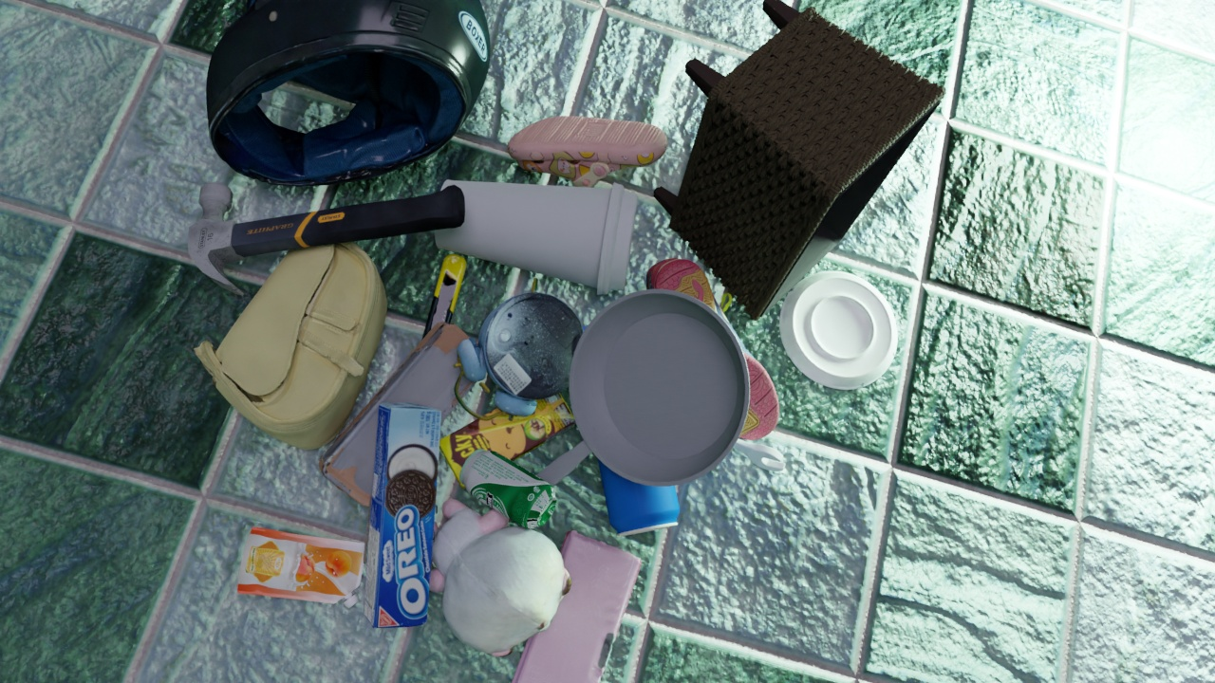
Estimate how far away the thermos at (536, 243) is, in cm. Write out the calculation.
Edges: (436, 230), (629, 257)
Actual size parallel to the image plane: about 22.8 cm
Size in the image = sqrt((629 - 436)^2 + (257 - 230)^2) = 195 px
Focal length: about 870 px
Distance from the camera = focal length * actual size / size in the image = 870 * 22.8 / 195 = 101.7 cm
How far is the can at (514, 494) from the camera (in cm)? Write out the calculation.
Edges: (462, 465), (551, 516)
Actual size parallel to the image plane: about 10.9 cm
Size in the image = sqrt((551 - 462)^2 + (516 - 465)^2) = 103 px
Distance from the camera = focal length * actual size / size in the image = 870 * 10.9 / 103 = 92.1 cm
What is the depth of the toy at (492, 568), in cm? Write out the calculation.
Edges: (494, 510), (494, 656)
Actual size parallel to the image plane: about 15.4 cm
Size in the image = 656 - 510 = 146 px
Distance from the camera = focal length * actual size / size in the image = 870 * 15.4 / 146 = 91.8 cm
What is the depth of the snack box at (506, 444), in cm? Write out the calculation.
Edges: (446, 464), (567, 403)
Actual size parallel to the image plane: about 15.3 cm
Size in the image = sqrt((567 - 446)^2 + (464 - 403)^2) = 136 px
Distance from the camera = focal length * actual size / size in the image = 870 * 15.3 / 136 = 97.9 cm
